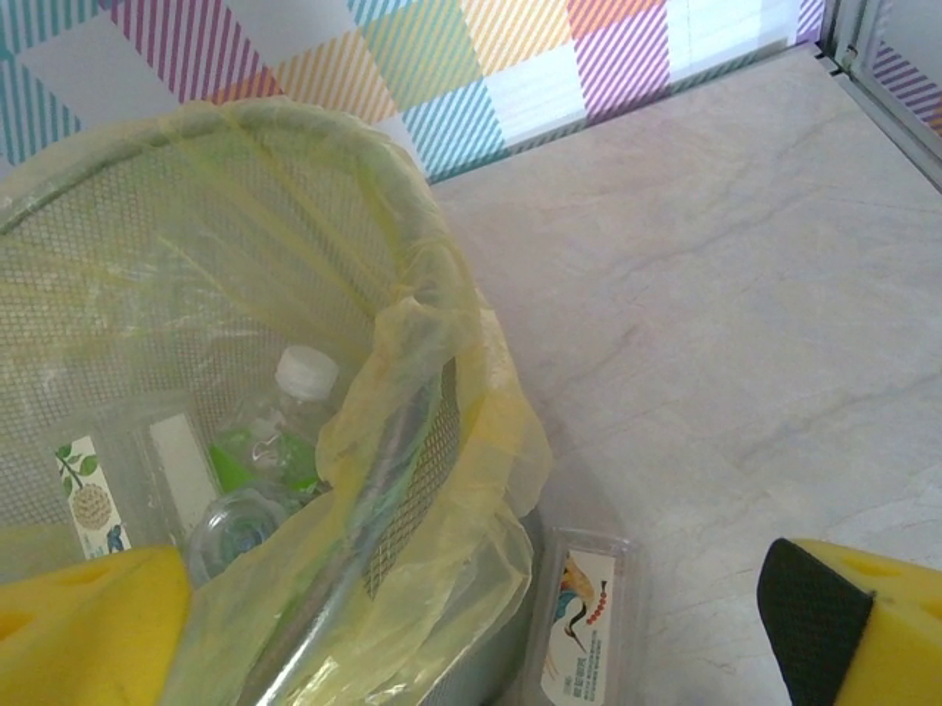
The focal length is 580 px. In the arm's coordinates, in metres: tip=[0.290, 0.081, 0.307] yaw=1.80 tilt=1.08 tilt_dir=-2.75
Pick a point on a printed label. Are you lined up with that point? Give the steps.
Printed label: pixel (577, 650)
Spot straight below the gripper: (619, 687)
Gap right in the picture ≈ -0.019 m
Gap up in the picture ≈ 0.017 m
Picture right, in the arm's axes = (cos(yaw), sin(yaw)) = (cos(1.80), sin(1.80)) = (-0.227, 0.974)
Picture up, in the arm's axes = (-sin(yaw), cos(yaw)) = (-0.974, -0.227)
Move = gap right × picture right + gap up × picture up = -0.019 × (-0.227, 0.974) + 0.017 × (-0.974, -0.227) = (-0.012, -0.022) m
Goal = tip + move = (0.290, 0.081) + (-0.012, -0.022) = (0.278, 0.059) m
Distance to move = √((-0.012)² + (-0.022)²) = 0.025 m
Lined up (within 0.02 m)? 0.025 ≥ 0.02, so no
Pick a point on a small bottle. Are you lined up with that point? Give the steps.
Small bottle: pixel (267, 441)
Spot straight below the gripper: (619, 687)
Gap right in the picture ≈ -0.156 m
Gap up in the picture ≈ 0.110 m
Picture right, in the arm's axes = (cos(yaw), sin(yaw)) = (cos(1.80), sin(1.80)) = (-0.227, 0.974)
Picture up, in the arm's axes = (-sin(yaw), cos(yaw)) = (-0.974, -0.227)
Move = gap right × picture right + gap up × picture up = -0.156 × (-0.227, 0.974) + 0.110 × (-0.974, -0.227) = (-0.072, -0.177) m
Goal = tip + move = (0.290, 0.081) + (-0.072, -0.177) = (0.218, -0.096) m
Distance to move = √((-0.072)² + (-0.177)²) = 0.191 m
Lined up (within 0.02 m)? 0.191 ≥ 0.02, so no
